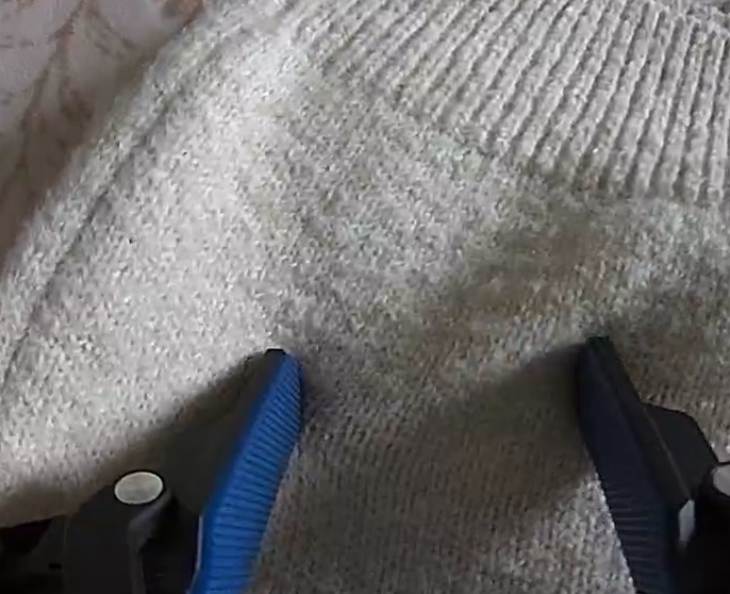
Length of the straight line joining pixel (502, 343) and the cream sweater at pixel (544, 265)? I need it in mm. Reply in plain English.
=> Best guess: 18mm.
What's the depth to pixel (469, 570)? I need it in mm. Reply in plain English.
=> Its depth is about 107mm.
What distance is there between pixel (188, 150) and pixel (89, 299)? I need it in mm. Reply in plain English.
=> That's roughly 35mm.
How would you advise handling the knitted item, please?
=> Pinch a fold of the knit gently and lift it slowly so the yarn doesn't snag or stretch.
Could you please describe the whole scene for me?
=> A pale, cream-grey knitted garment fills most of the view, with a ribbed band across the upper right. A pinkish fabric with a faint brownish pattern shows in the top left corner. Two dark gripper fingers with blue ridged pads reach in from the bottom, casting shadows over the knit.
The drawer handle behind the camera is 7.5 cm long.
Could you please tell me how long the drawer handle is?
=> 7.5 cm
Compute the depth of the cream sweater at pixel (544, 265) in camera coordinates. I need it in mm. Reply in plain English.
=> 124mm, roughly.
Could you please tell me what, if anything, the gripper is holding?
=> The gripper's fingers are open, and nothing appears to be held between them.
